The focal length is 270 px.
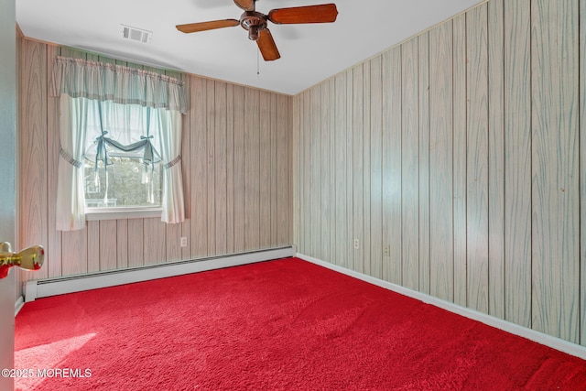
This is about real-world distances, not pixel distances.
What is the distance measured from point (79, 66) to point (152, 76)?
655 mm

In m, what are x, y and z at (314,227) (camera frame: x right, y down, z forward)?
(0.30, 0.45, 3.81)

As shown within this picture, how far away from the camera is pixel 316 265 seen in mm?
3680

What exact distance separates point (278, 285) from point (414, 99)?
2281 mm

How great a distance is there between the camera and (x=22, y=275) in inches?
97.4

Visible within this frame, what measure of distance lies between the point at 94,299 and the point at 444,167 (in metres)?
3.35

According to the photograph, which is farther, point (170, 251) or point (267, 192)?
point (267, 192)

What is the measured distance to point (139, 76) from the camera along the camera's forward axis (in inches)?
118

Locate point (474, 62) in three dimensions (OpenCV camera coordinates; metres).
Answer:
(1.42, -1.03, 2.12)

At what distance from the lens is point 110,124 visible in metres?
2.89

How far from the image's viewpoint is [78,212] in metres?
2.66

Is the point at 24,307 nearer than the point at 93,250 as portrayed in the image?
Yes

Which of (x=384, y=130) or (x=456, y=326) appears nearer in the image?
(x=456, y=326)

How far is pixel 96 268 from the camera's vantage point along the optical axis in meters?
2.81

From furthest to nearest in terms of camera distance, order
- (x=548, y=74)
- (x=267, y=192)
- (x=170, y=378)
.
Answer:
(x=267, y=192), (x=548, y=74), (x=170, y=378)

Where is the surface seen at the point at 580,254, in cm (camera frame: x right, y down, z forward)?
(177, 36, 167)

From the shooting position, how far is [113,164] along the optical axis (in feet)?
9.68

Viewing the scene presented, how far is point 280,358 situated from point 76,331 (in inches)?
59.8

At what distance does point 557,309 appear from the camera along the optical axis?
1757mm

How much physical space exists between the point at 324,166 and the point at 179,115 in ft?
6.22

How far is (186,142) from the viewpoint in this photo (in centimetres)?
332

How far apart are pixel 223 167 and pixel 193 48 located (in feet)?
4.62

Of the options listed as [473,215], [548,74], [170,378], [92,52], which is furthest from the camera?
[92,52]
